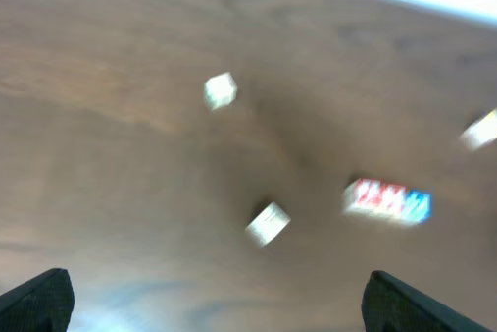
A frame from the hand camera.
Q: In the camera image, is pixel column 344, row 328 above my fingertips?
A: no
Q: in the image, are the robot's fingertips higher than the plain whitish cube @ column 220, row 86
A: no
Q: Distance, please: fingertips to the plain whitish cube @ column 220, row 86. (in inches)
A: 14.3 inches
